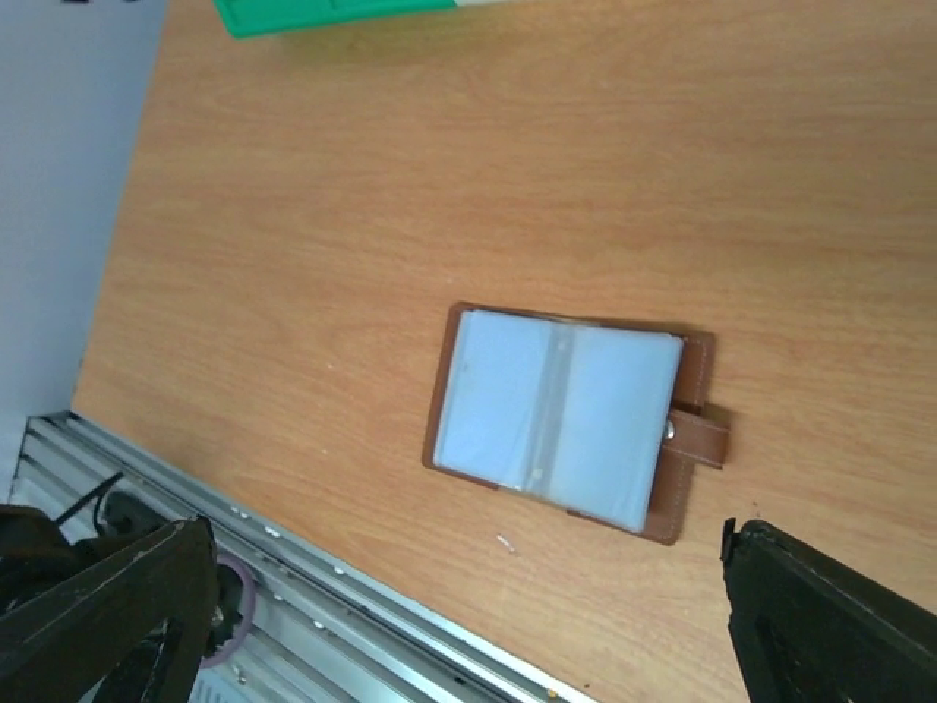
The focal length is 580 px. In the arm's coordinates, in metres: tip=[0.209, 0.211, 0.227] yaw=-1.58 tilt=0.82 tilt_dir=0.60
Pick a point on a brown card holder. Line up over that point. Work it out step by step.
Brown card holder: pixel (697, 440)
Spot straight below the gripper: (706, 488)
Offset right in the picture ≈ 0.001 m
Offset up in the picture ≈ 0.023 m
Picture right, in the arm's axes = (cos(yaw), sin(yaw)) = (cos(-1.58), sin(-1.58)) = (-0.009, -1.000)
Picture up, in the arm's axes = (-sin(yaw), cos(yaw)) = (1.000, -0.009)
Move = offset right * picture right + offset up * picture up = 0.001 * (-0.009, -1.000) + 0.023 * (1.000, -0.009) = (0.023, -0.001) m
Target = tip + move = (0.209, 0.211) + (0.023, -0.001) = (0.232, 0.210) m
Length of the move = sqrt(0.023^2 + (-0.001)^2) = 0.023 m
Lined up already (within 0.02 m)? 0.023 >= 0.02, so no
